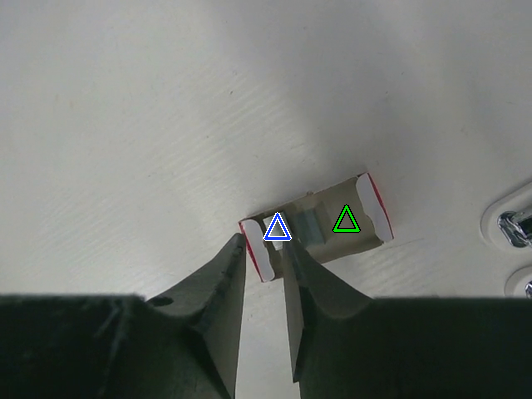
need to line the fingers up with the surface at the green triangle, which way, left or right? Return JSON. {"estimate": "right"}
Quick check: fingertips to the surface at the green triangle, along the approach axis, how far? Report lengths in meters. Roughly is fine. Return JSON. {"estimate_m": 0.02}
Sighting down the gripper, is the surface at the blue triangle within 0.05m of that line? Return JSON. {"estimate": true}
